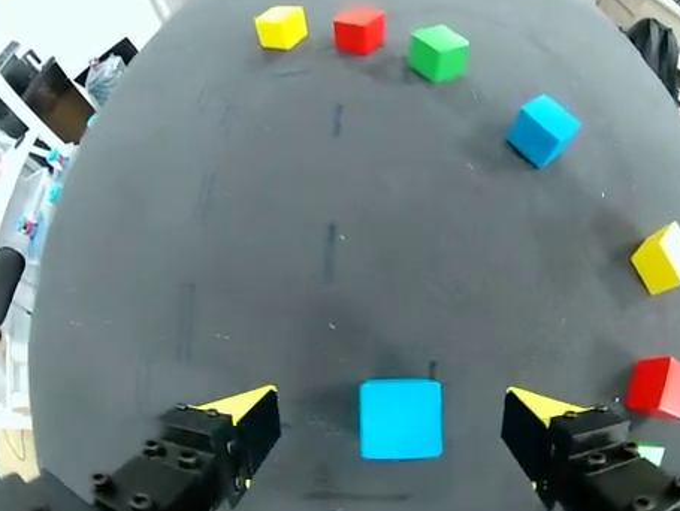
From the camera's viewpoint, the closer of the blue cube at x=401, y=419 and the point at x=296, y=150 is the blue cube at x=401, y=419.
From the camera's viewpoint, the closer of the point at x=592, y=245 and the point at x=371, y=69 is the point at x=592, y=245.
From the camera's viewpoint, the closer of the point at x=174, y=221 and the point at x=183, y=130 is the point at x=174, y=221.
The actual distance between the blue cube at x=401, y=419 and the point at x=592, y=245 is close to 14.8 cm.
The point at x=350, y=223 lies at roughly 16.5 cm from the camera.
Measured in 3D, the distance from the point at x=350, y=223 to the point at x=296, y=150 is 6.3 cm.
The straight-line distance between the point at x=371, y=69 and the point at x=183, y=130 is 15.1 cm.
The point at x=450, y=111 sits 18.4 cm from the camera.
